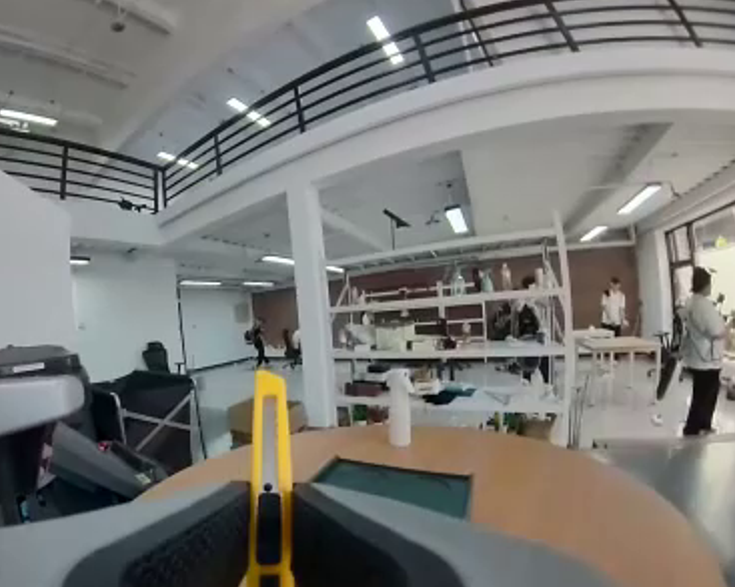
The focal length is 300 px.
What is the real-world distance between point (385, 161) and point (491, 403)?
2111mm

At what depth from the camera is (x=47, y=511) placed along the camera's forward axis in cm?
33.5

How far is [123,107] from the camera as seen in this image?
13.068ft

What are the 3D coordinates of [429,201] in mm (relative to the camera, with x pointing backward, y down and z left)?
(-4197, -1235, -860)

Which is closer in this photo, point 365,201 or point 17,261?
point 17,261

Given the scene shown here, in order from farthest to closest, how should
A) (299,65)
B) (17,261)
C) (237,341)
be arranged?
(237,341) > (299,65) > (17,261)

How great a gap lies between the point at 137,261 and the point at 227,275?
198.0 cm

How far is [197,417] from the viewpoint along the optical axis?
141.5 centimetres

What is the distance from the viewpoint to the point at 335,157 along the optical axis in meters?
2.58

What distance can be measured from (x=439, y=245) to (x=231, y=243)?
11.168ft

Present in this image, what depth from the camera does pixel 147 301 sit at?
4.11 m

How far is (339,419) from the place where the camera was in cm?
301.7

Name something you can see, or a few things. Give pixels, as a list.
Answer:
- knife [271, 501]

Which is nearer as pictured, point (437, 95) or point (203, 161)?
point (437, 95)

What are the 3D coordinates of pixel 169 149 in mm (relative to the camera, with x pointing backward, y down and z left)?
(-5963, -3684, 4497)

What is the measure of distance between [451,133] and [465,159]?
697 mm

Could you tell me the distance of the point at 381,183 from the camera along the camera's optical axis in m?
3.54

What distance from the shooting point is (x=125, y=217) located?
9.794 feet
